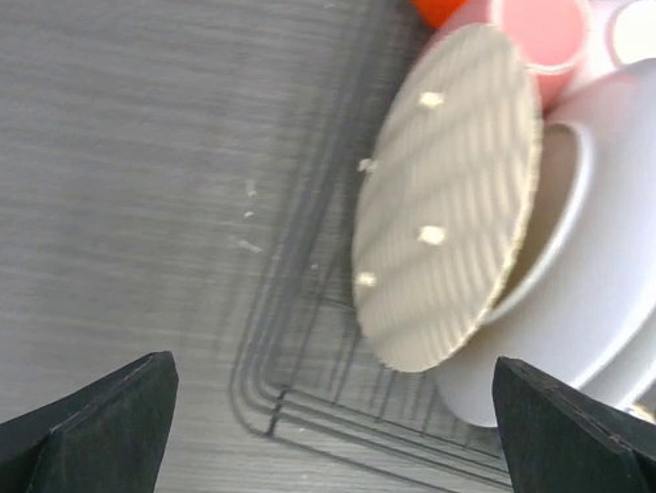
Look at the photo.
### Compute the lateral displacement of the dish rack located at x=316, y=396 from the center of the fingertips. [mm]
Left: 13 mm

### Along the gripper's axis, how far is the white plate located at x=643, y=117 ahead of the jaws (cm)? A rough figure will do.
12 cm

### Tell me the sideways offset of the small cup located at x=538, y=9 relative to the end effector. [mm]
Right: 103 mm

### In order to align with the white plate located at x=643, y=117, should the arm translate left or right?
Right

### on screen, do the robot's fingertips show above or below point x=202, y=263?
Below

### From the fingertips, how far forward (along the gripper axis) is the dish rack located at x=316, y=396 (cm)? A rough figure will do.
11 cm

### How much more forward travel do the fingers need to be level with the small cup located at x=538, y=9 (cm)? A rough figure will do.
21 cm

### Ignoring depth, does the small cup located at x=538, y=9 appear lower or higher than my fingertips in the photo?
Higher

